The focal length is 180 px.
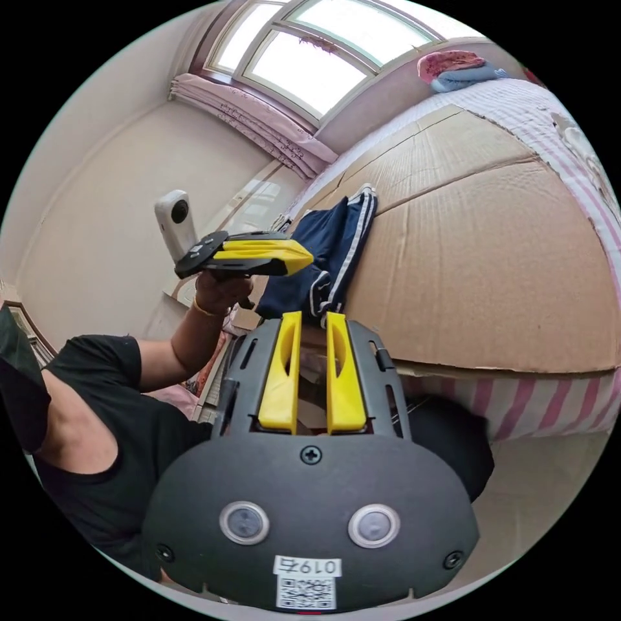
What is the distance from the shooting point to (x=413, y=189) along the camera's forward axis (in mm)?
691

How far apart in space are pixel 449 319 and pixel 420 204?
0.590 metres

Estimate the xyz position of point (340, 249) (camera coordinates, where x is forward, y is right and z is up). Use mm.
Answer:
(869, 150, 369)

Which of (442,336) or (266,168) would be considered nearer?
(442,336)

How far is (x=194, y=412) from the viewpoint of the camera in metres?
3.254

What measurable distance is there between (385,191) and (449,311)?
0.951 m

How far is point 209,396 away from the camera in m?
3.489

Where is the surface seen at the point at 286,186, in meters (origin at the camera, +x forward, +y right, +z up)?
(5.630, -0.901, 5.041)

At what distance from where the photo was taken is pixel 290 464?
130 millimetres

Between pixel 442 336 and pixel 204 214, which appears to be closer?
pixel 442 336

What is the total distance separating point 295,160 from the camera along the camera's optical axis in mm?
5381

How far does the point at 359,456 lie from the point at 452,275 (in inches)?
20.66

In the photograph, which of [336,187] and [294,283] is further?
[336,187]

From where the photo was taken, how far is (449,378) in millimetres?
346

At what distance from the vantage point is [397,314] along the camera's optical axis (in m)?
0.530

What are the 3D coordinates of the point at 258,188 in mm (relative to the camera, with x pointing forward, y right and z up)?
(5128, -1821, 4611)

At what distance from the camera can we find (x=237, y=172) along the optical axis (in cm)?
475.6

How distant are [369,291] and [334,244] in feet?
1.292

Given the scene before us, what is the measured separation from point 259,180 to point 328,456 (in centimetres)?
739.3

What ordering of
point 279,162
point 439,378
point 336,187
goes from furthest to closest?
1. point 279,162
2. point 336,187
3. point 439,378

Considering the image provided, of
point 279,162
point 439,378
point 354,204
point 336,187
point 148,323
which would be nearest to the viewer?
point 439,378

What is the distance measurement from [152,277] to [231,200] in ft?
11.125

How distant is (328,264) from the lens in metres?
0.899
